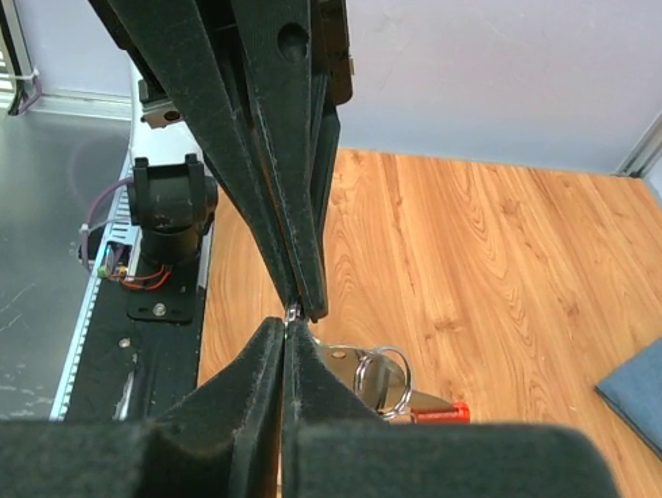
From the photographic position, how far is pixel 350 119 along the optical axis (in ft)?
2.825

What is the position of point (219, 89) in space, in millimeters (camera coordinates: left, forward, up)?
(29, 135, 41)

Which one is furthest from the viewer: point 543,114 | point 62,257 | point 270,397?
point 543,114

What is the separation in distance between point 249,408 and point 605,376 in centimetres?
64.7

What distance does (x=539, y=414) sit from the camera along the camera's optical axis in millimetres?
575

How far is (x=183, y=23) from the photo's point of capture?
125 millimetres

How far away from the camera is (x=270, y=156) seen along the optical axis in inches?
5.66

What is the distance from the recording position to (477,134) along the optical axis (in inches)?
35.39

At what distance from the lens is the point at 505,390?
0.585 meters

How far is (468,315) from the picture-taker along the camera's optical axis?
25.45 inches

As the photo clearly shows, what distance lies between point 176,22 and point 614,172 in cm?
101.1

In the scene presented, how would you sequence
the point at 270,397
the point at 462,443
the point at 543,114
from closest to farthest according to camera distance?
the point at 462,443
the point at 270,397
the point at 543,114

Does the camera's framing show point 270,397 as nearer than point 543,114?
Yes

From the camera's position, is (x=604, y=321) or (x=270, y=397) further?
(x=604, y=321)

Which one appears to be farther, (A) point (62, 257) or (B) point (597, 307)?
(B) point (597, 307)

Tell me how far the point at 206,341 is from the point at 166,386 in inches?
2.54

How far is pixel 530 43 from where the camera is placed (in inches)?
30.93

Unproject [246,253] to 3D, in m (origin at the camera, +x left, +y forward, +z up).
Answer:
(0.105, 0.647, -0.006)

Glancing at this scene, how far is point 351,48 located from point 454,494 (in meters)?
0.803

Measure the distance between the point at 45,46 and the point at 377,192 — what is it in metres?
0.520

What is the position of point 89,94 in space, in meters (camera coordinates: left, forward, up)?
(0.367, 0.787, 0.235)

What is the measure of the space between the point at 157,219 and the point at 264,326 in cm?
41.1

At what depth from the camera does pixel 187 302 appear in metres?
0.579
